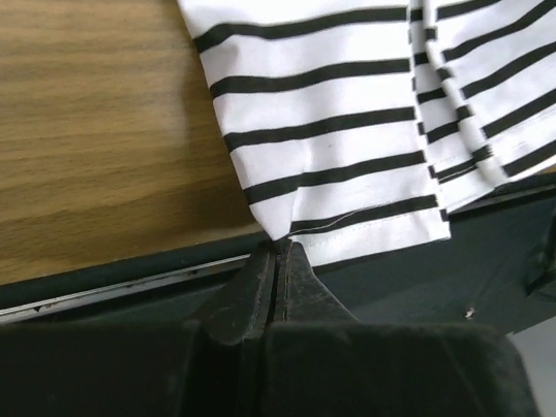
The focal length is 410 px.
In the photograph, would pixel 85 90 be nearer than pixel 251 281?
No

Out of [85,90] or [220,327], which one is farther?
[85,90]

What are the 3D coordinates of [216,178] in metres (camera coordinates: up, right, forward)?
(0.012, -0.025, 0.165)

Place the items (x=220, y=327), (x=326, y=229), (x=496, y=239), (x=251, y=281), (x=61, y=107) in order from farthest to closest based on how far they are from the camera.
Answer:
1. (x=496, y=239)
2. (x=326, y=229)
3. (x=61, y=107)
4. (x=251, y=281)
5. (x=220, y=327)

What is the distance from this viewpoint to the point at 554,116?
0.157m

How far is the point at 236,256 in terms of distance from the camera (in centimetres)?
18.5

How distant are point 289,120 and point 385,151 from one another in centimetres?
4.0

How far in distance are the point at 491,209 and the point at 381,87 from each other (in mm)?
152

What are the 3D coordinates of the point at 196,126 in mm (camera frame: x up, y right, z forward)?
(31, -30, 153)

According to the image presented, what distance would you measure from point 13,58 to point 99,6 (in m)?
0.029

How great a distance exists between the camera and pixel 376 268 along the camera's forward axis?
0.738 feet

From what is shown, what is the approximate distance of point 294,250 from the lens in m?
0.130

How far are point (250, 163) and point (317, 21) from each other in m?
0.058

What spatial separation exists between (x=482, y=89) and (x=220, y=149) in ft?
0.369

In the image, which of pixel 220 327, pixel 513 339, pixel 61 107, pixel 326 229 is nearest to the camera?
pixel 220 327

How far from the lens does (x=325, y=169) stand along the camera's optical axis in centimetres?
15.1

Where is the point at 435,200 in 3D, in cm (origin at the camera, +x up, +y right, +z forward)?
(0.3, 6.3, 15.9)

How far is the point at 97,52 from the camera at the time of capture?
0.130 meters

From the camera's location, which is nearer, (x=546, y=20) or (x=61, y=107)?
(x=61, y=107)

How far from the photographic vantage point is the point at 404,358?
3.2cm

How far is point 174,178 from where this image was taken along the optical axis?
0.157 metres

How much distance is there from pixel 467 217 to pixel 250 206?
166 millimetres

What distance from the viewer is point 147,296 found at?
172 mm
